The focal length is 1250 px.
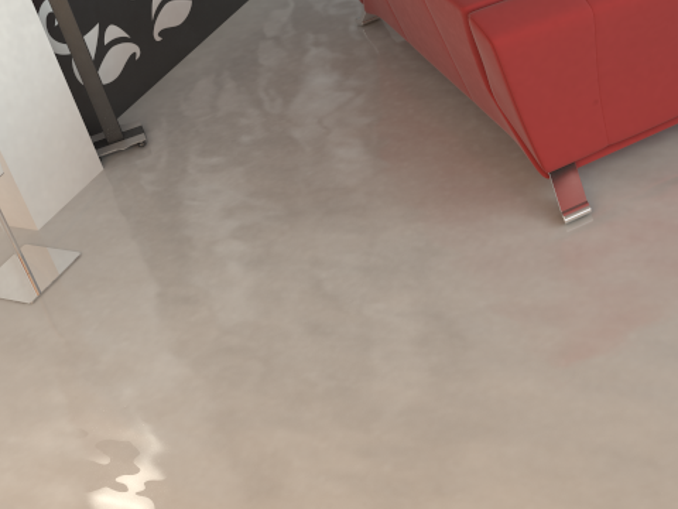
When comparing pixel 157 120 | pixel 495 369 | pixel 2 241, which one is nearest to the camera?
pixel 495 369

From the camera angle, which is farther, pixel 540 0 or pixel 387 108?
pixel 387 108

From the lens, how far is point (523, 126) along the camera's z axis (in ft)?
12.8

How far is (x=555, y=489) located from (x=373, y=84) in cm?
233

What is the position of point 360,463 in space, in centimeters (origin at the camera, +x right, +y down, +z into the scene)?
(6, 56, 342)

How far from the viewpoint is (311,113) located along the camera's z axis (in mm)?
4998

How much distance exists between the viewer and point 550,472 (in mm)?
3213

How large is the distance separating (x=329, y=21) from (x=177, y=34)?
684 millimetres

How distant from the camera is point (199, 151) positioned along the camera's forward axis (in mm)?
4977

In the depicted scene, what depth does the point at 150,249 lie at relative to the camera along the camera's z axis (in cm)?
451

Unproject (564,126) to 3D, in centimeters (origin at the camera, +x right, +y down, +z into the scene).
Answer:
(72, -41, 394)

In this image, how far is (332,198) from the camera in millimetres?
4472

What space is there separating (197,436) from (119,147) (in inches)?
69.3

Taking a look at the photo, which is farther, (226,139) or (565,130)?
(226,139)

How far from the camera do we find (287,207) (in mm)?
4505

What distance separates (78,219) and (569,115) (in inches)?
76.4

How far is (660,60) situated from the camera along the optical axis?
394cm

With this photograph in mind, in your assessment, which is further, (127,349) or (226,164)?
(226,164)

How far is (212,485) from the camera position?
11.5 ft

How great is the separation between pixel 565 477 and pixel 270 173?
6.38 ft

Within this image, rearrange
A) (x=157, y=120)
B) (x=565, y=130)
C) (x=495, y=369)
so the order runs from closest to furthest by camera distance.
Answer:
(x=495, y=369) → (x=565, y=130) → (x=157, y=120)

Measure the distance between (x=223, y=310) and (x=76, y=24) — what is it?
1421 mm

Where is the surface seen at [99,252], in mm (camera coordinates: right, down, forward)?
(-853, -12, 4581)
